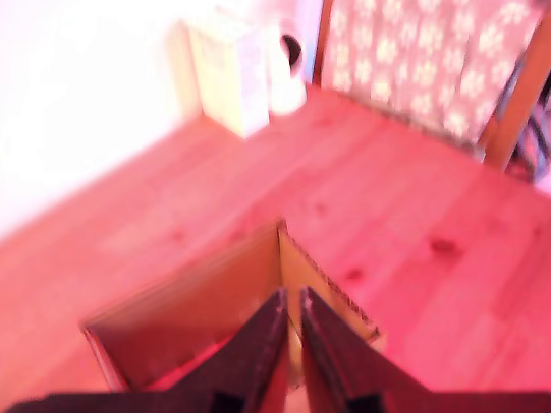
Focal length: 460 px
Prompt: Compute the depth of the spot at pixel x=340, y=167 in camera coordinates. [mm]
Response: 611 mm from the camera.

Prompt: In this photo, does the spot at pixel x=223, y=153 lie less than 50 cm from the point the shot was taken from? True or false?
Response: False

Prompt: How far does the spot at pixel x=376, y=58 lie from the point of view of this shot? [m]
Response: Around 0.672 m.

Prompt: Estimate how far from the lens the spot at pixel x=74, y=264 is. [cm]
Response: I'd estimate 52.2 cm.

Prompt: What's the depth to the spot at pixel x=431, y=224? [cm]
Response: Maybe 54.2 cm.

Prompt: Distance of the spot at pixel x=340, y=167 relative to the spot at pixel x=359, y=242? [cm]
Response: Straight line: 12.6 cm.

